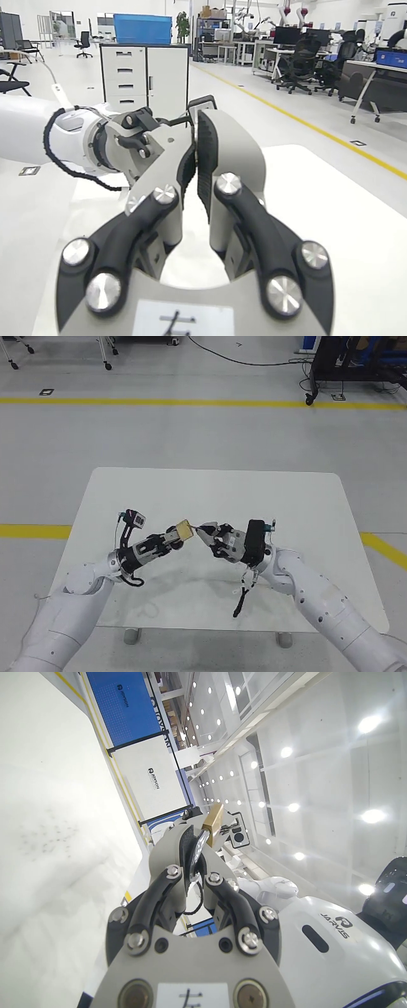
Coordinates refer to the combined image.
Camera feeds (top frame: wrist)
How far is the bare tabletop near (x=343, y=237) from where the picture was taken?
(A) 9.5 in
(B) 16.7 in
(B) 16.7 in

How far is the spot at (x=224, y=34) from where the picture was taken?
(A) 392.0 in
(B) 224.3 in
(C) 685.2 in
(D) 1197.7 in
(B) 224.3 in

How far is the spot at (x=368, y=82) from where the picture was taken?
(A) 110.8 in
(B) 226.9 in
(A) 110.8 in

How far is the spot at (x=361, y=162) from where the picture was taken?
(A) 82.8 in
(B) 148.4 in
(A) 82.8 in

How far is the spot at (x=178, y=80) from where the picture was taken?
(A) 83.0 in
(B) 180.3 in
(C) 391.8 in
(A) 83.0 in

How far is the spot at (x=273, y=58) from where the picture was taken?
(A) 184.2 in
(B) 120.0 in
(A) 184.2 in

